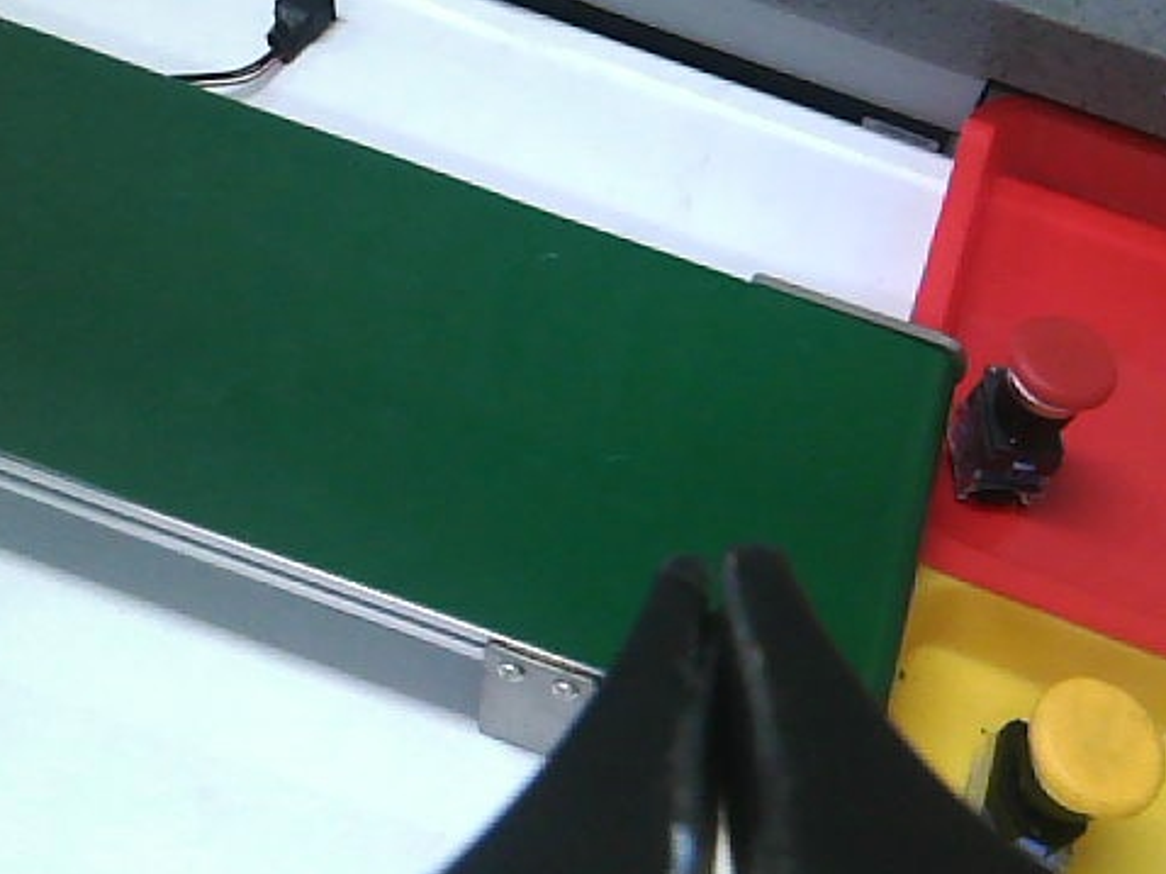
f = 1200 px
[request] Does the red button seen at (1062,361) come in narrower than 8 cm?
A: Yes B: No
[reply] A
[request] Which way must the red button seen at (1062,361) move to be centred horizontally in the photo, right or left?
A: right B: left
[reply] B
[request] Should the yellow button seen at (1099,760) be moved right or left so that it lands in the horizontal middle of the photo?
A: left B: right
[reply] A
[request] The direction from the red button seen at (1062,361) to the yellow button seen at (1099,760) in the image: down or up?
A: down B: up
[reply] A
